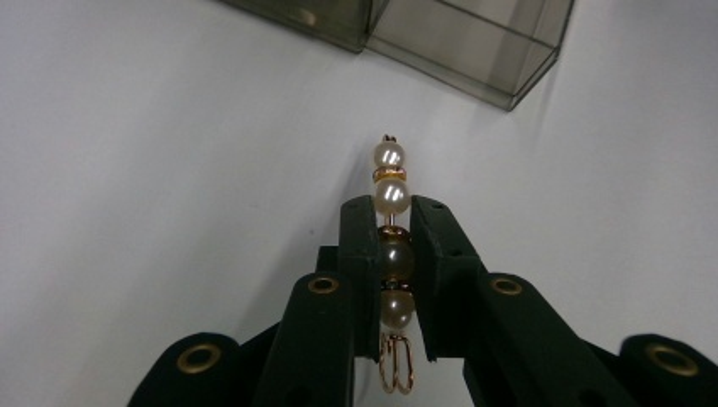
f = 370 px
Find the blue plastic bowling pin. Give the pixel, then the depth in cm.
This photo doesn't show any blue plastic bowling pin.
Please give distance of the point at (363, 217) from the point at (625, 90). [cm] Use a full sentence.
The direct distance between the point at (363, 217) and the point at (625, 90) works out to 13.7 centimetres.
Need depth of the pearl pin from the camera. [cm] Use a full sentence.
In camera coordinates, the pearl pin has a depth of 9.7 centimetres.
